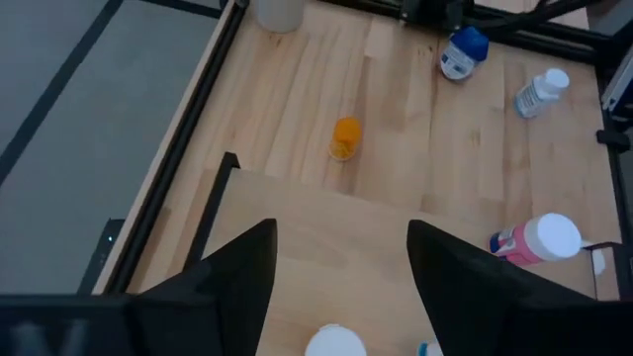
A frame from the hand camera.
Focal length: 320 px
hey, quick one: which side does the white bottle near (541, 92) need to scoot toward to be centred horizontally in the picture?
Left.
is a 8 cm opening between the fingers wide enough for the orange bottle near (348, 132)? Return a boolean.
True
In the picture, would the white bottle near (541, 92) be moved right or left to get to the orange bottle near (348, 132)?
Left.
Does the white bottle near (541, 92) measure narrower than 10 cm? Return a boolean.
True
